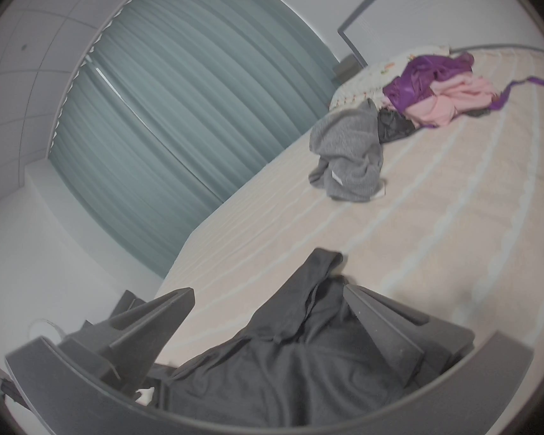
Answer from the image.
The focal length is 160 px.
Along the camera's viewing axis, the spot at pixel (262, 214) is 51.8 centimeters out.
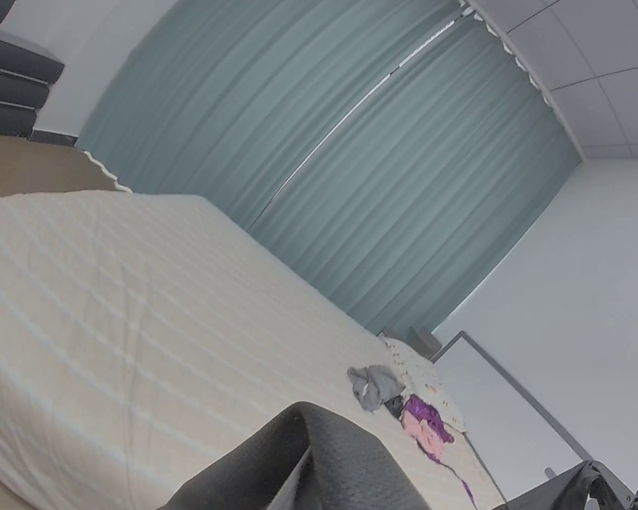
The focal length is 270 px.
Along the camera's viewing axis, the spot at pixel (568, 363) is 98.0 centimeters out.
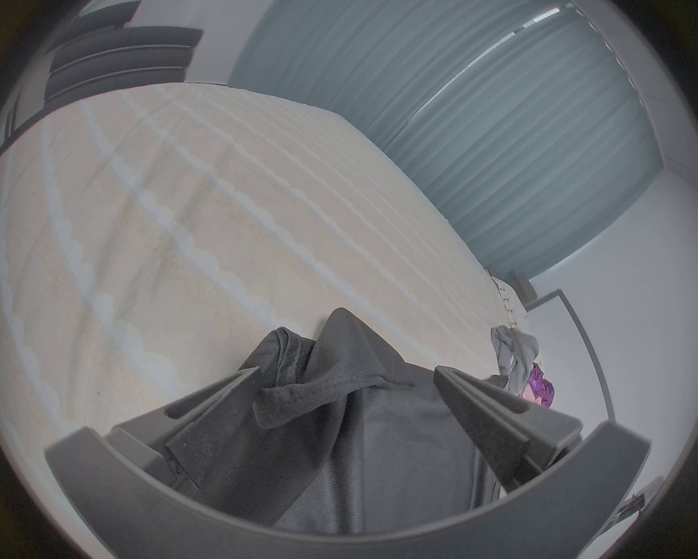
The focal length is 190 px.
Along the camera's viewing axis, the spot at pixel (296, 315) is 14.9 centimeters out.
